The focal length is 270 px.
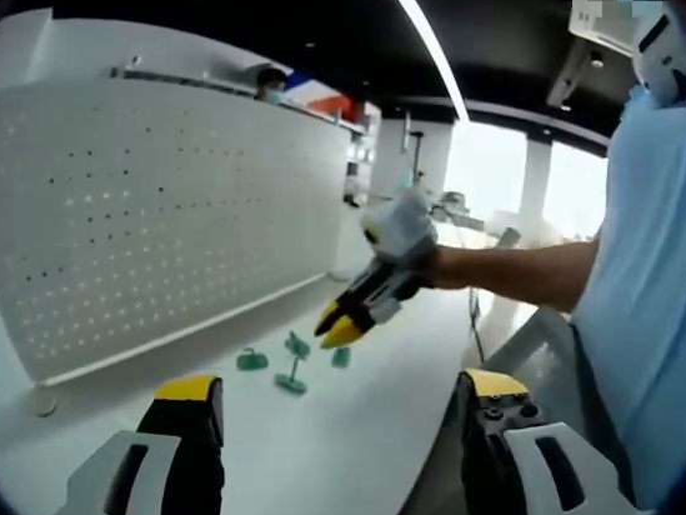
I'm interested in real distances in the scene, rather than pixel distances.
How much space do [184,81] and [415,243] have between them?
2.510 meters

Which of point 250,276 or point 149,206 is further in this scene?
point 250,276

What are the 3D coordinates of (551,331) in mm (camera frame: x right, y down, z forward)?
(239, 86, 225)

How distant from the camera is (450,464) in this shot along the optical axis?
208mm

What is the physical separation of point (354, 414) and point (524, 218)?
5.306 meters

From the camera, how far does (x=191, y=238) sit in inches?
13.30

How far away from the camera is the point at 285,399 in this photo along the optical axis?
0.290 meters

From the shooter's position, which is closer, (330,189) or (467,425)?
(467,425)

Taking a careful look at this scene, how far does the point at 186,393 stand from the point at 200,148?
333 mm

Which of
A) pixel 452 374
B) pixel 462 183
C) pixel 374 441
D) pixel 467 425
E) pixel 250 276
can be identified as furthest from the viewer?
pixel 462 183

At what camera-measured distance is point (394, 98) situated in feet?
13.846

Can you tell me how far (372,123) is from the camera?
15.795 ft

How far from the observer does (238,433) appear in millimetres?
225

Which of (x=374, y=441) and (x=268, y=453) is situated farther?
(x=374, y=441)

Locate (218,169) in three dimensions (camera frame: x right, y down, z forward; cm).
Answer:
(-18.2, -12.8, 34.2)

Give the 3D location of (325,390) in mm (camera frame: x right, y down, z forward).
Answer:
(-22, 173, 314)

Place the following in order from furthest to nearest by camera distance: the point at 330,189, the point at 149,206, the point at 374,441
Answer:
the point at 330,189
the point at 149,206
the point at 374,441

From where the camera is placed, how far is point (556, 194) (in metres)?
3.802

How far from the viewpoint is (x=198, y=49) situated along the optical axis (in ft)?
5.985

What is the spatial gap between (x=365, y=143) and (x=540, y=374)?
5083 mm

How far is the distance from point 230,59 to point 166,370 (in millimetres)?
3244

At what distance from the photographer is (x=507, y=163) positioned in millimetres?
4147

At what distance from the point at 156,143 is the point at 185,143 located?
0.142 ft
